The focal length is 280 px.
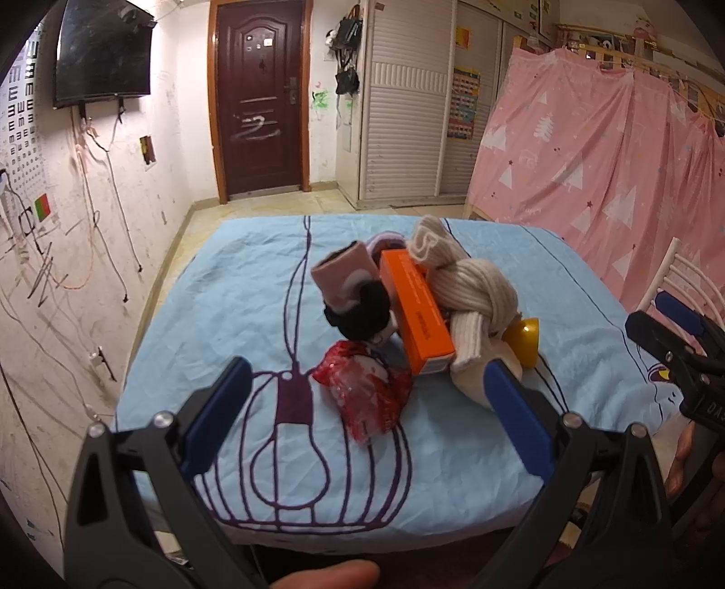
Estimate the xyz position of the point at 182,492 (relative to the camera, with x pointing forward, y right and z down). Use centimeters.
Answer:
(3.8, -4.0, 4.5)

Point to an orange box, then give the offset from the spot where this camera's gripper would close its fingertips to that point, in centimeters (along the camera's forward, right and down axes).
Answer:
(415,313), offset (4.2, 3.1, -1.8)

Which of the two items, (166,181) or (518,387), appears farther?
(166,181)

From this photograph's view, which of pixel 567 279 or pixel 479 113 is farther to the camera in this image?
pixel 479 113

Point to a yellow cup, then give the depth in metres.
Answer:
(526, 338), 0.192 metres

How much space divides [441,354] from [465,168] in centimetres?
269.7

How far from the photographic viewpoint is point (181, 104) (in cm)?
160.1

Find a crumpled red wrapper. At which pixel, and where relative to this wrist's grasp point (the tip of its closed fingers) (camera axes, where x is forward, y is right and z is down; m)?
(367, 394), offset (0.030, 0.001, 0.031)

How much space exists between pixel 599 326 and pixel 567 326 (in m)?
0.06

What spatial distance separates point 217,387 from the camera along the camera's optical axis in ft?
0.27

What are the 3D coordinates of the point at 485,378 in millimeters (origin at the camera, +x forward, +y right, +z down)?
(106, 50, 39)

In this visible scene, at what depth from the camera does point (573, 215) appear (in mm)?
1177

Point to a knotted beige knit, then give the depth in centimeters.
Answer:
[471,295], 17.6 centimeters

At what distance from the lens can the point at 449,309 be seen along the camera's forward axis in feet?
0.62

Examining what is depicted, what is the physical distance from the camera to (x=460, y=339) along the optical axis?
0.542ft

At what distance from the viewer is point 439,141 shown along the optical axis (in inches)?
82.84

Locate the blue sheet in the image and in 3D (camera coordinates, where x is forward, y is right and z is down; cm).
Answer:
(254, 290), at (26.4, -11.2, 0.4)

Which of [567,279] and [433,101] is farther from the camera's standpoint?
[433,101]

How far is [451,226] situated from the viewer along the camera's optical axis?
0.41m

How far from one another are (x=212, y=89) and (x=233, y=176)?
2.907 feet

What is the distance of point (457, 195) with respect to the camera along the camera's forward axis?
2521mm

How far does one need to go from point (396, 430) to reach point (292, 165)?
2.68m
